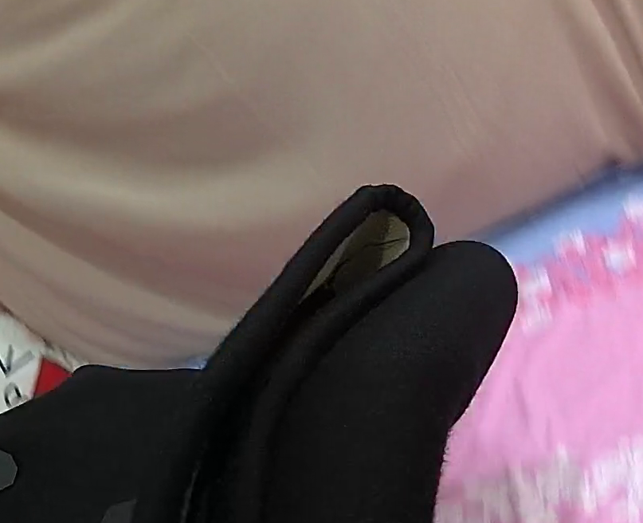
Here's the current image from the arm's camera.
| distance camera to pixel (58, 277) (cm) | 70.5 |
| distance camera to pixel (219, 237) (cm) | 58.4 |
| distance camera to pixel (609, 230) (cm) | 52.2 |
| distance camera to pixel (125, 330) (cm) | 75.4 |
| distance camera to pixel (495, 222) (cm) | 56.1 |
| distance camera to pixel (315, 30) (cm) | 44.9 |
